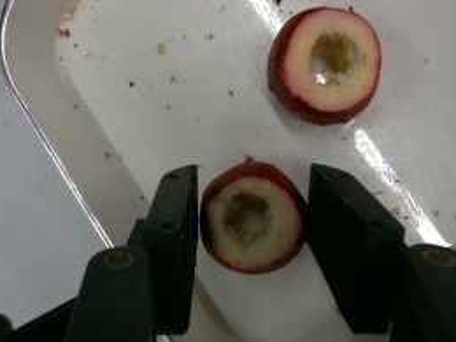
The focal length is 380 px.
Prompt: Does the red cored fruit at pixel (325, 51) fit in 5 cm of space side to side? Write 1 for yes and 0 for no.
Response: 1

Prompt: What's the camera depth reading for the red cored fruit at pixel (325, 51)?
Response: about 10.1 cm

